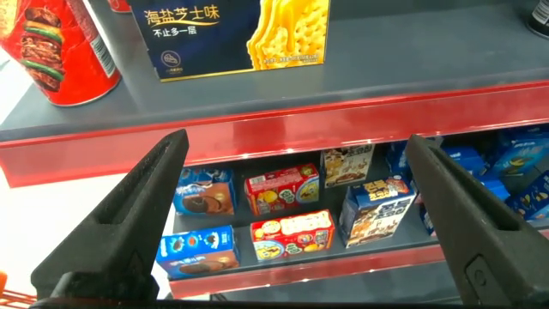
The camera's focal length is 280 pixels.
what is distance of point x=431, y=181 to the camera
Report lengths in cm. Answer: 10.4 cm.
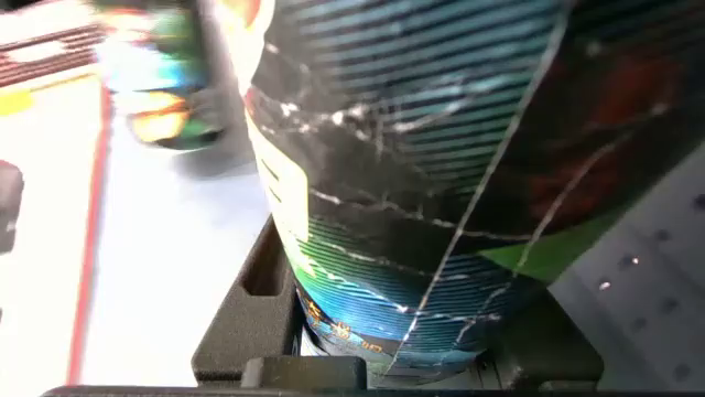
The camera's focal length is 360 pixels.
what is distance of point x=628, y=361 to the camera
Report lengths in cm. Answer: 20.1 cm.
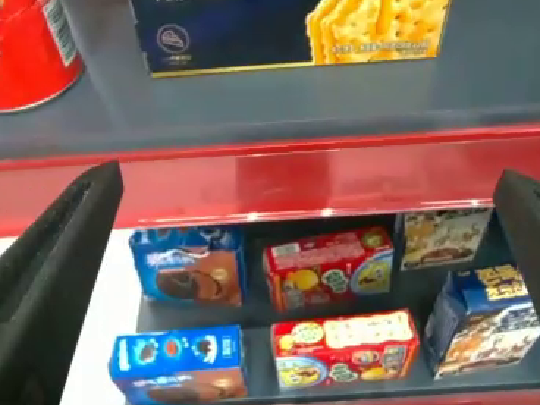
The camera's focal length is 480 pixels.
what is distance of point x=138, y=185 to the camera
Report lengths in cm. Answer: 22.5 cm.
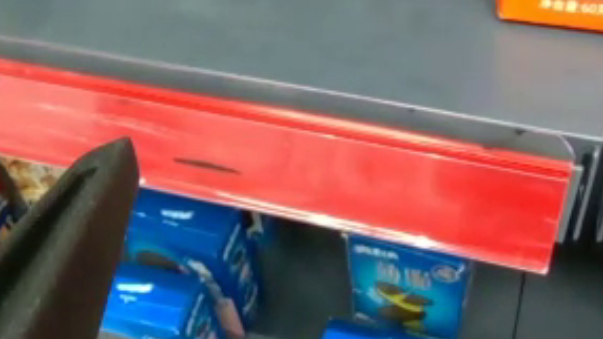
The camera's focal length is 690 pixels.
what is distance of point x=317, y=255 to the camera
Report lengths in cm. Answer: 69.3 cm.
